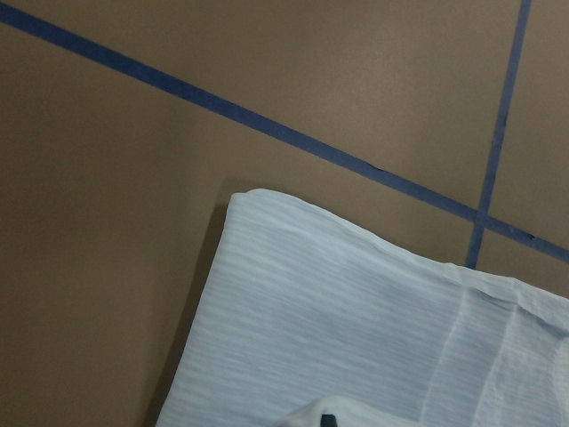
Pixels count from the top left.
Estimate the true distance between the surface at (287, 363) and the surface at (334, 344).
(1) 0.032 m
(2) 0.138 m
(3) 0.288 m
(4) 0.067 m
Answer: 1
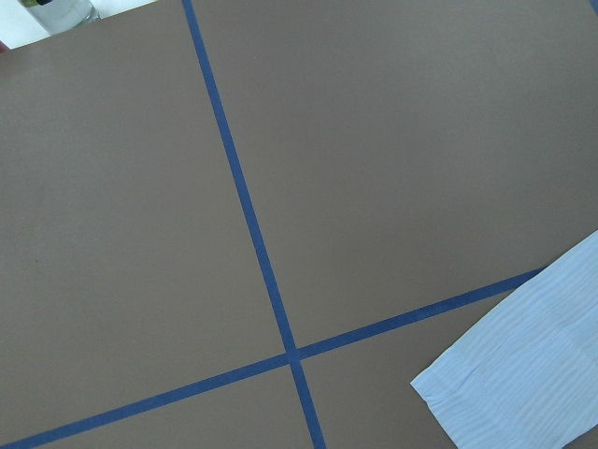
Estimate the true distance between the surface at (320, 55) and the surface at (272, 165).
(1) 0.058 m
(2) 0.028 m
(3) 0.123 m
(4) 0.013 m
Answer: 3
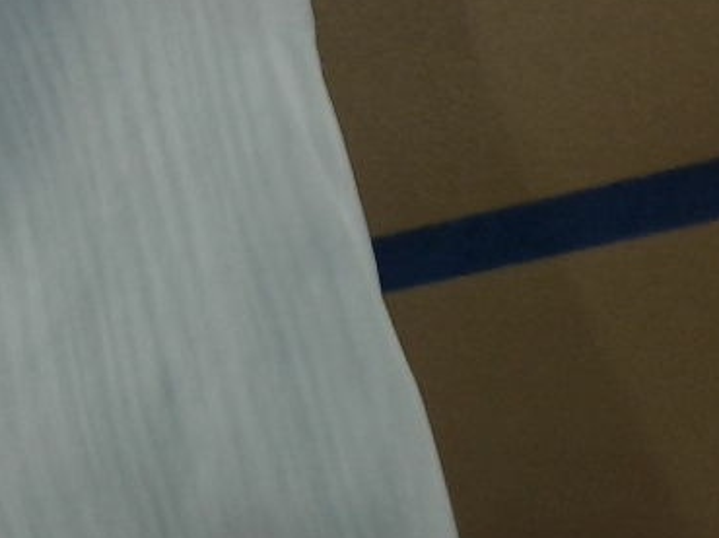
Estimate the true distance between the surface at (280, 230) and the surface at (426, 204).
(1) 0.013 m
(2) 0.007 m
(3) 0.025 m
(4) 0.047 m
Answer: 3
